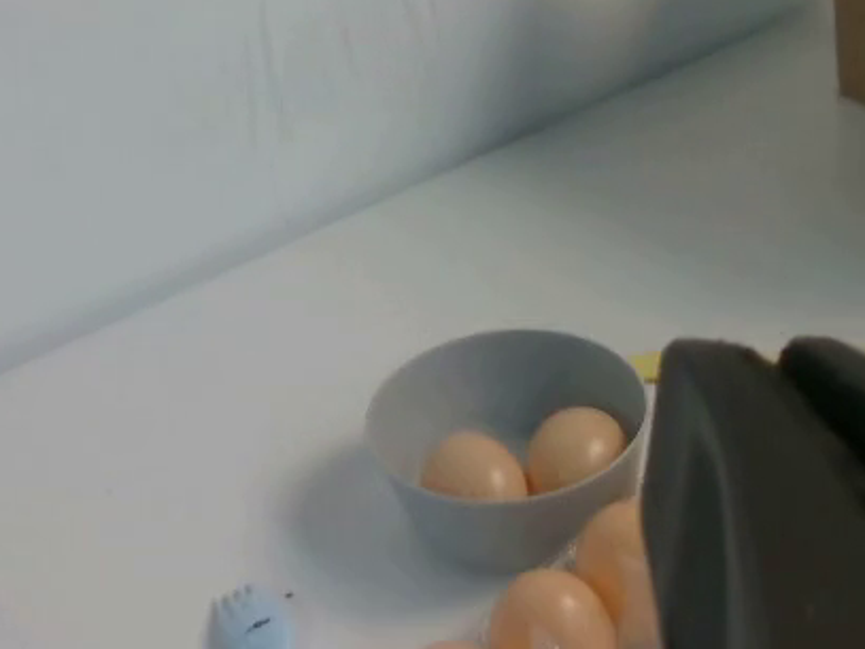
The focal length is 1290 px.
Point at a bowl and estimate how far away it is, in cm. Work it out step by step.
Position in the image: (441, 392)
Opposite edges: (399, 504), (636, 375)
Span in pixels = sqrt((636 - 399)**2 + (504 - 375)**2) = 270 px
True span ~ 11.5 cm
Depth = focal length * true span / span in pixels = 1290 * 11.5 / 270 = 54.9 cm
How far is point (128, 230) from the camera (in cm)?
76.4
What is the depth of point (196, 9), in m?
0.73
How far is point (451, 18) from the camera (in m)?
0.84
